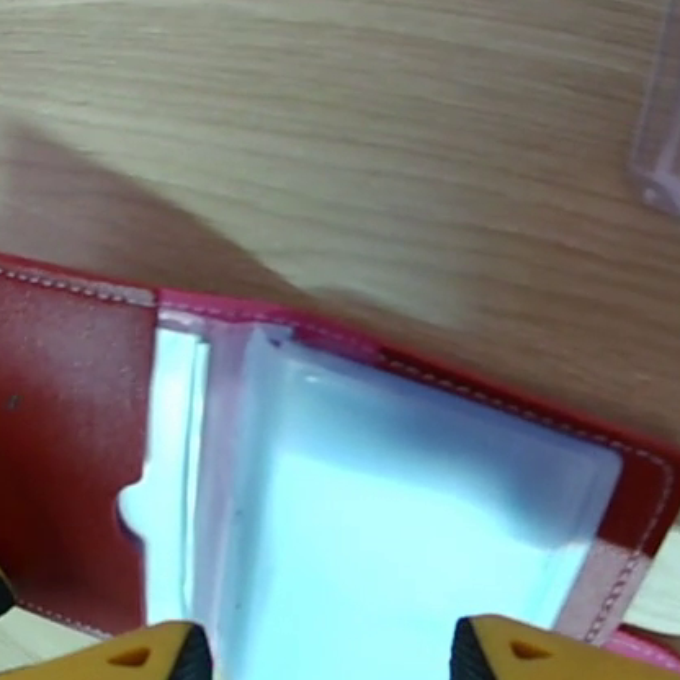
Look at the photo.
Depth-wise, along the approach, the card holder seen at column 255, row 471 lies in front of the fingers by 4 cm.
